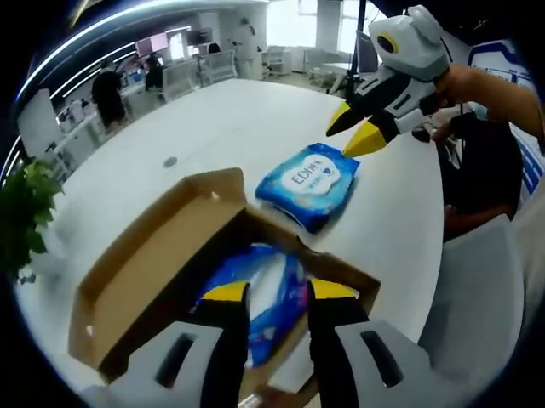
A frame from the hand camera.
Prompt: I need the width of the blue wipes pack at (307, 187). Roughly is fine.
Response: about 5in

